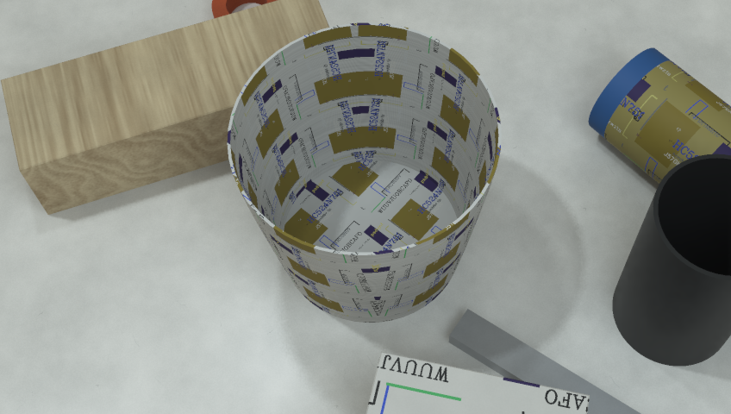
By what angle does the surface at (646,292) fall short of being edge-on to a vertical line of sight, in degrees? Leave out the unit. 0
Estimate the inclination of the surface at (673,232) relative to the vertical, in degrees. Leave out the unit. 0
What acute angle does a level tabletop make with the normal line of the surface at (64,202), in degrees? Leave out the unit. 0
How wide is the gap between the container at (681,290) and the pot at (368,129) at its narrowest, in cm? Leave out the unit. 8.9
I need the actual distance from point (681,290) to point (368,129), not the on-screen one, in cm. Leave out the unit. 24.7
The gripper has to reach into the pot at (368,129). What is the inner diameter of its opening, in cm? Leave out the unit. 15.6
